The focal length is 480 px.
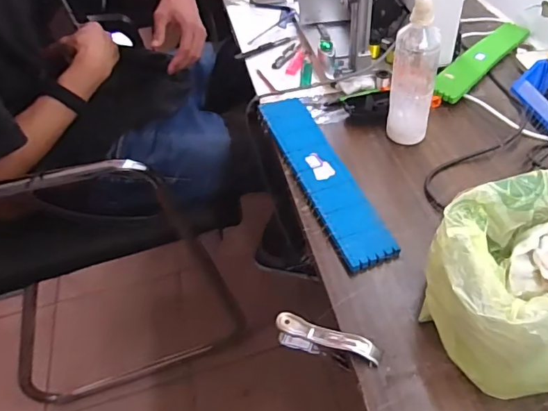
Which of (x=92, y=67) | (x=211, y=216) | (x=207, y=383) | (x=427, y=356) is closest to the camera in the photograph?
(x=427, y=356)

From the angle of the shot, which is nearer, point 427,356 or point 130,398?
point 427,356

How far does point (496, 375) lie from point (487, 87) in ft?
1.804

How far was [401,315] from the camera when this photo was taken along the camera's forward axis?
515mm

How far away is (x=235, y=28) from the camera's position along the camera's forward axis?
3.170 ft

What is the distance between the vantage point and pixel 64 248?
3.042 ft

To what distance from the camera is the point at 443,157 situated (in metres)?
0.677

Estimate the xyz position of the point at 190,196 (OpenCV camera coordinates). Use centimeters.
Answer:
(-13.6, -2.1, 90.0)

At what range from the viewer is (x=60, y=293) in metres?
1.389

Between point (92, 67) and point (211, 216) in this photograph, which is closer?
point (92, 67)

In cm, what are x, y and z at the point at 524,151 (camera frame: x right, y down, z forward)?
(37.9, -8.1, 66.2)

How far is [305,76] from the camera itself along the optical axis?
2.748 ft

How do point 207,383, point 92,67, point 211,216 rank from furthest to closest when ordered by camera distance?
point 207,383 → point 211,216 → point 92,67

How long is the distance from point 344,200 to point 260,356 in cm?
64.9

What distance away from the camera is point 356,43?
0.760 metres

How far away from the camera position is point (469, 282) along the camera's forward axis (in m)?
0.423

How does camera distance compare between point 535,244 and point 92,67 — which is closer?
point 535,244

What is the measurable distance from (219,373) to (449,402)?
0.770m

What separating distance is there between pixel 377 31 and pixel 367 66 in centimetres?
12.5

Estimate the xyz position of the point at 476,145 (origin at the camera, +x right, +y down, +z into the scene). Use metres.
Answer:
(0.311, -0.092, 0.686)

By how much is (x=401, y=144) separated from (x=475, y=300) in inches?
13.29

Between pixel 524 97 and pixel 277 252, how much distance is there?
0.759 meters

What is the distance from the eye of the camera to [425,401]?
1.495ft
